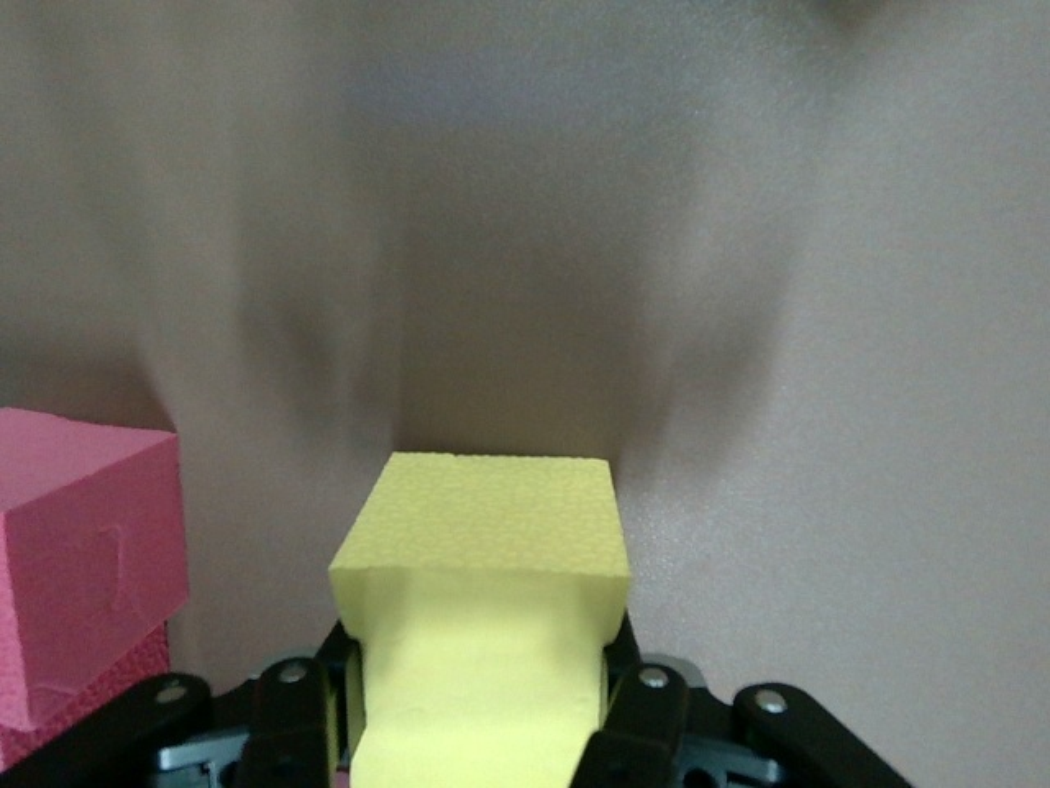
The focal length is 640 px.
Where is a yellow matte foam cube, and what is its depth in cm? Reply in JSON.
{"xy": [479, 570], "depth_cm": 12.2}
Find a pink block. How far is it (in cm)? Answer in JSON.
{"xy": [92, 542], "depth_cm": 16.6}
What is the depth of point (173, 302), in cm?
18.4
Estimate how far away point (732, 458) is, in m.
0.173
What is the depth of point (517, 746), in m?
0.133
